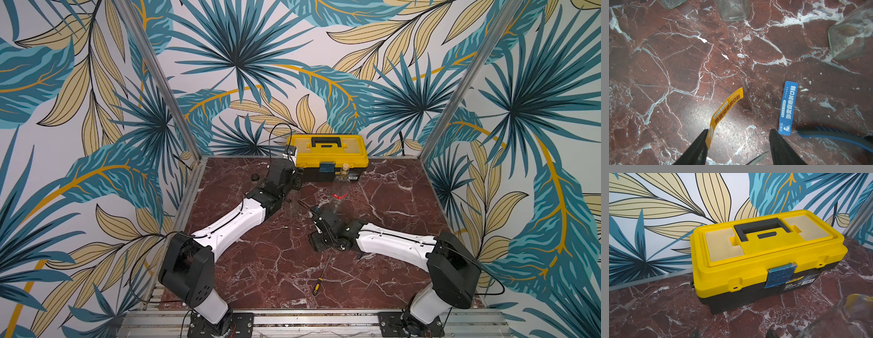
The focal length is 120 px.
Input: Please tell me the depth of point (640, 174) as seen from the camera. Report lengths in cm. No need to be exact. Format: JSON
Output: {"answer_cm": 27}
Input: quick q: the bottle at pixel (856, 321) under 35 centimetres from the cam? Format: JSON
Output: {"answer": true}
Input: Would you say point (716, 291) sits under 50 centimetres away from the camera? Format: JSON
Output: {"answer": true}
